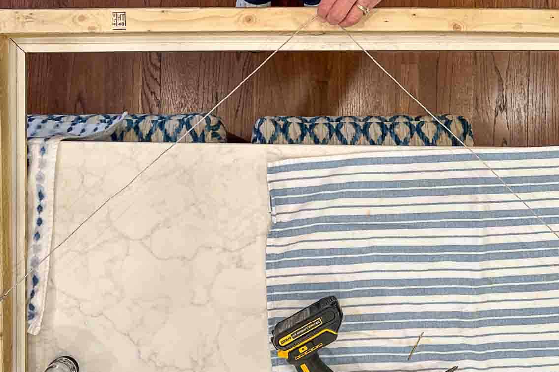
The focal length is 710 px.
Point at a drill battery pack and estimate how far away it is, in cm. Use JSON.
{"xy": [307, 330], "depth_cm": 107.1}
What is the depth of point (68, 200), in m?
1.169
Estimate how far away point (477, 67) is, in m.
1.734
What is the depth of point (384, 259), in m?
1.135
